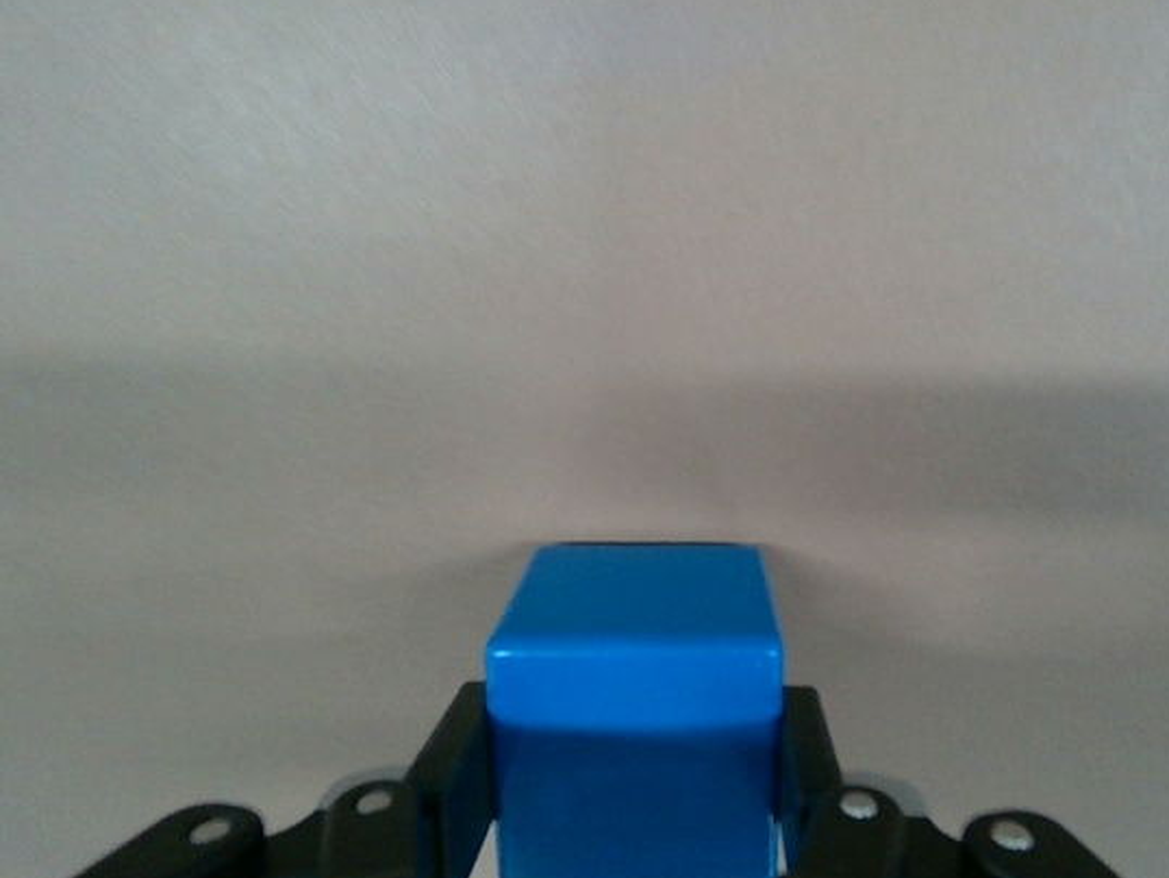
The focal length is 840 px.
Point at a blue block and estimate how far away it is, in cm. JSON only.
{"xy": [635, 653], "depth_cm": 14.3}
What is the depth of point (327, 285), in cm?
18.2
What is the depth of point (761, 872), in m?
0.150
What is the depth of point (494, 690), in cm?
14.4
